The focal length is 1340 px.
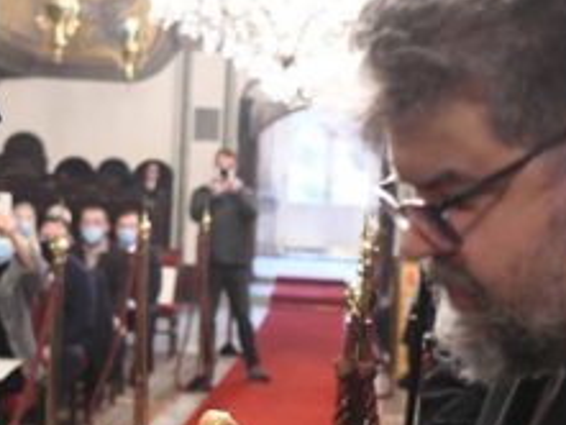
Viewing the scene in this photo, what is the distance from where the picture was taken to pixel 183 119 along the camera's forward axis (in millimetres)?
21217

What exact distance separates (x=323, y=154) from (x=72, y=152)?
8.21 meters

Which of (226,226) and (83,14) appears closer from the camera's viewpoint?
(226,226)

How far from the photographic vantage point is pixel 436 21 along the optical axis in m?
1.29

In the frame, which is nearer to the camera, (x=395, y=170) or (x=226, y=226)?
(x=395, y=170)

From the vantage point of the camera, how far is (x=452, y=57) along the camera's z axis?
1.29 m

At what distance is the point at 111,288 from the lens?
1220cm

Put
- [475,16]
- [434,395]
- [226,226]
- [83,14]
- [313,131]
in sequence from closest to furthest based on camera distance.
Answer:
[475,16] → [434,395] → [226,226] → [83,14] → [313,131]

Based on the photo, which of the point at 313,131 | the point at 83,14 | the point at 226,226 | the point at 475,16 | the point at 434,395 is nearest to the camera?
the point at 475,16

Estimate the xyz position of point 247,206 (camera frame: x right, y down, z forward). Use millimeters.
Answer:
(-354, -56, 13154)

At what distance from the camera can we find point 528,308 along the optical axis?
4.41ft

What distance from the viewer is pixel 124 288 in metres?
11.5

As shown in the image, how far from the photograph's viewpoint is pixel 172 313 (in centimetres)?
1427

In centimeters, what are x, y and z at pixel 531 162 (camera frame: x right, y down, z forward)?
(24, -5, 129)

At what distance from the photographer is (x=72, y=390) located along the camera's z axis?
992 centimetres

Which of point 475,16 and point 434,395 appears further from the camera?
point 434,395

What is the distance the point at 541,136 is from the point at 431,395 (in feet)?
6.42

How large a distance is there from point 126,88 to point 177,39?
1197mm

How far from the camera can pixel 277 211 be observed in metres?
28.0

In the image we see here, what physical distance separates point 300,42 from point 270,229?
54.1ft

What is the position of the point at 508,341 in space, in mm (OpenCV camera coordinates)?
(230, 132, 1367)

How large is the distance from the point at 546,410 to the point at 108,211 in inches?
641

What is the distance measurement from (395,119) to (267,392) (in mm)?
11204
